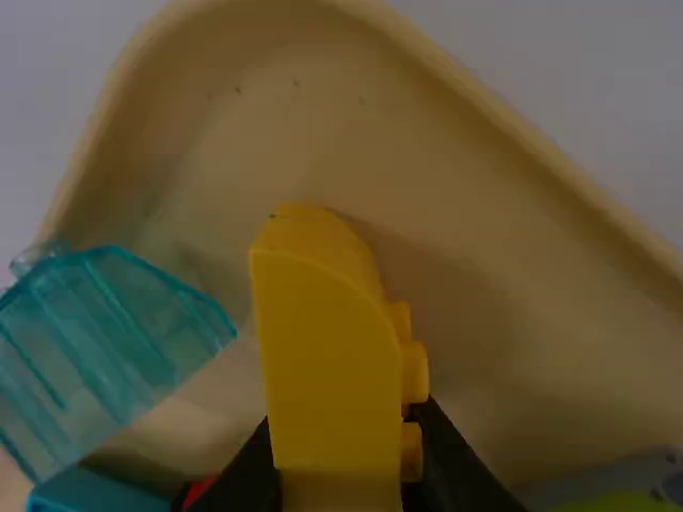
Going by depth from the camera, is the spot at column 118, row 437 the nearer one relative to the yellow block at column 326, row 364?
No

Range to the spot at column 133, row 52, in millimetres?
I'd say 73 millimetres.

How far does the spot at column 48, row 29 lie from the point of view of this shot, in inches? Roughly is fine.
Around 3 inches.

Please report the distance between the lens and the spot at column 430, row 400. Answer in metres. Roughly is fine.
Depth: 0.08 metres.

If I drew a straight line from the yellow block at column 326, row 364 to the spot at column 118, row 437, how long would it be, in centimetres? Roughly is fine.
That's roughly 9 centimetres.

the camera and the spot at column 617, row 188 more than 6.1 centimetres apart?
Yes

